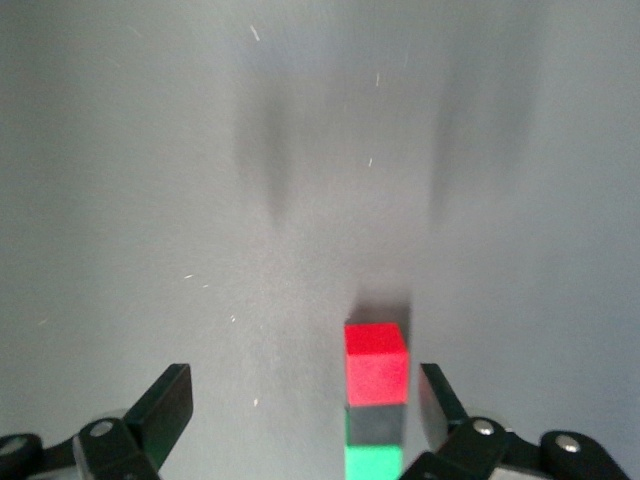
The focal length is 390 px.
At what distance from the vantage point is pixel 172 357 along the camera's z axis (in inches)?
10.75

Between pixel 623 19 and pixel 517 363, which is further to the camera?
pixel 517 363

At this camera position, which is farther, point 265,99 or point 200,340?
point 200,340

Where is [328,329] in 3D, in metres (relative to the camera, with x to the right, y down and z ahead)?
(0.004, 0.060, 0.266)

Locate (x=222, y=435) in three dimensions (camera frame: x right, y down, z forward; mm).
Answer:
(-76, 147, 291)

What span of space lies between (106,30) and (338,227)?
0.17 m

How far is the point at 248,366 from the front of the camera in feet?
0.90

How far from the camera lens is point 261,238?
0.25m

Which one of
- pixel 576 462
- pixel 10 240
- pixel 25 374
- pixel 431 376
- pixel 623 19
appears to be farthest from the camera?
pixel 25 374

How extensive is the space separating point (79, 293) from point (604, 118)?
350 mm

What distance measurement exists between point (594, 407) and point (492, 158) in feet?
0.67

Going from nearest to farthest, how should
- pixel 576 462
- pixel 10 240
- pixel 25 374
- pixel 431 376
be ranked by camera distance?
pixel 576 462, pixel 431 376, pixel 10 240, pixel 25 374

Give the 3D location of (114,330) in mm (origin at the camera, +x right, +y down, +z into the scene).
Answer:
(-145, 62, 268)

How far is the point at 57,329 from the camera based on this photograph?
0.27 m

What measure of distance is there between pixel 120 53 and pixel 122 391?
228mm

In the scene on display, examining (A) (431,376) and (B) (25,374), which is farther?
(B) (25,374)

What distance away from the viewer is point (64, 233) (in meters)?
0.25

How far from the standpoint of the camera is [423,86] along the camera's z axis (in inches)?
8.76

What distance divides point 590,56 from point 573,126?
38 millimetres

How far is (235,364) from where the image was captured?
274mm

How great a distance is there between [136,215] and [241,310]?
0.299 feet

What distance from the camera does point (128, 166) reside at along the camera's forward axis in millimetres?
236

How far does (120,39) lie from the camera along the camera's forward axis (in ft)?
0.71
